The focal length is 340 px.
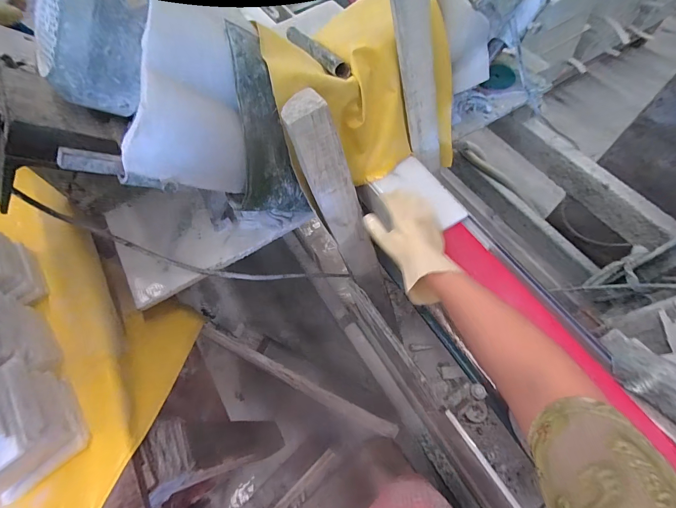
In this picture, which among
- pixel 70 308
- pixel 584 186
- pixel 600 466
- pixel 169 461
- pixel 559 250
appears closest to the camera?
pixel 600 466

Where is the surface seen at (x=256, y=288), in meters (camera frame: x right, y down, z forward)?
(-0.328, 0.139, 1.350)

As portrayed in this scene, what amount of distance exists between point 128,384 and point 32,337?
14.2cm

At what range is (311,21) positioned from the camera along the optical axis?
0.790 m

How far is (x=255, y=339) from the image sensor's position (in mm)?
1202

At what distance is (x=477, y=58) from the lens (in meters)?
0.581

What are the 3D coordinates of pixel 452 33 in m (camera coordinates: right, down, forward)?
(0.185, -0.356, 0.544)

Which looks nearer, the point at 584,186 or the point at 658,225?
the point at 658,225

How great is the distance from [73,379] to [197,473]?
0.810 ft

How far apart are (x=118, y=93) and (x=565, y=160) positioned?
3.632 ft

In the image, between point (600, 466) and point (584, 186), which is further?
point (584, 186)

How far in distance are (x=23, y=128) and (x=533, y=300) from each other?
2.254 feet

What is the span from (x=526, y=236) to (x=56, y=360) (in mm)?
1401

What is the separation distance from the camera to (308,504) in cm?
103.1

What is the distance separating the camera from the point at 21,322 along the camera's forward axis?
46.7cm

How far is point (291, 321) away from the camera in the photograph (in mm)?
1333

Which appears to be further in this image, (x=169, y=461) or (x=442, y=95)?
(x=442, y=95)

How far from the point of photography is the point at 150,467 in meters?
0.446

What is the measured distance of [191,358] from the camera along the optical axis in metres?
0.948

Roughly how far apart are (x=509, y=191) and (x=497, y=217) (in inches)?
6.19

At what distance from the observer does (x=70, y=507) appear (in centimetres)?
41.3

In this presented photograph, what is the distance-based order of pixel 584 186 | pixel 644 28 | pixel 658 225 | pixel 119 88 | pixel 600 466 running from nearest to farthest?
pixel 600 466 < pixel 119 88 < pixel 658 225 < pixel 584 186 < pixel 644 28

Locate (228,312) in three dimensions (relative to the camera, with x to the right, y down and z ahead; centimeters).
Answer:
(-43.5, 23.3, 132.8)
